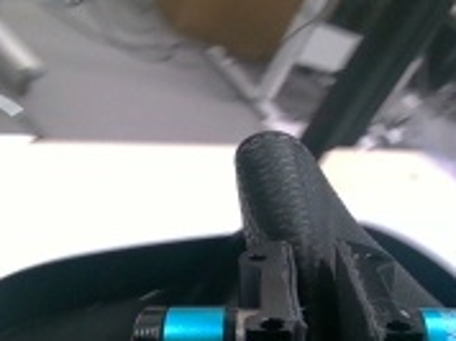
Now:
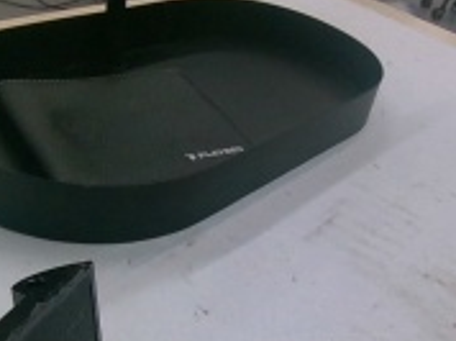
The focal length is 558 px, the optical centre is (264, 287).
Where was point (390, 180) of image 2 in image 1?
out of view
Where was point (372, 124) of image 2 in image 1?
out of view
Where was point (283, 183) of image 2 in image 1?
out of view
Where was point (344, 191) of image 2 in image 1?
out of view
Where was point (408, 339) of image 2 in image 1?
out of view
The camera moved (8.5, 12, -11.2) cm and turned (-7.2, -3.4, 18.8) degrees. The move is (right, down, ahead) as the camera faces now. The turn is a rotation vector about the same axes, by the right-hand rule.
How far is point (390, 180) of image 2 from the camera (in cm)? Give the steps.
In image 1: out of view, so can't triangulate
Depth by eye: about 32.6 cm
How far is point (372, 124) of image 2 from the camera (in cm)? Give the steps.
In image 1: out of view, so can't triangulate
Depth by eye: about 37.7 cm
